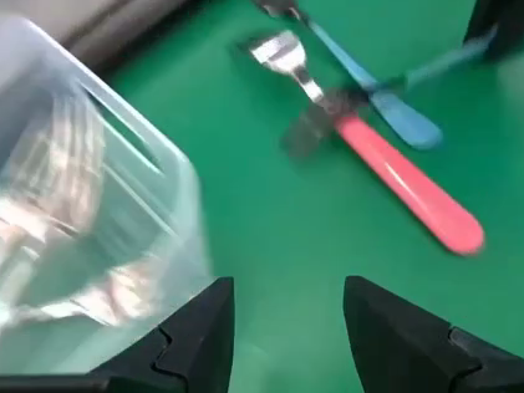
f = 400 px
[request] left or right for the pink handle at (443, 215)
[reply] Going by the photo, right.
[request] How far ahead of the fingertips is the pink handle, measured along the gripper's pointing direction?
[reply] I'd say 0.08 m.
